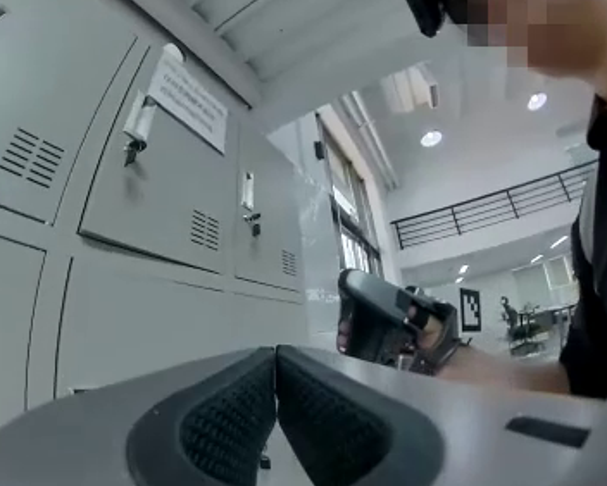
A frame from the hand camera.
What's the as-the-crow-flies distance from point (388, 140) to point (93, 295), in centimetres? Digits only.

639.6

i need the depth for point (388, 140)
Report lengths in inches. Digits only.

225.0

